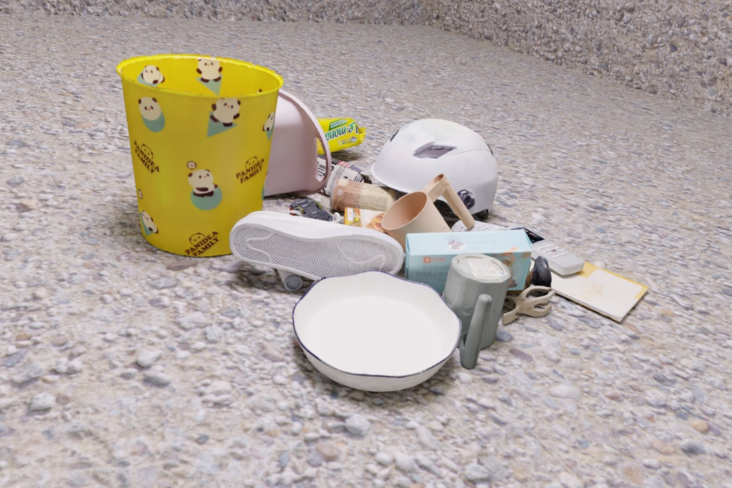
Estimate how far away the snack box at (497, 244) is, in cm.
88.3
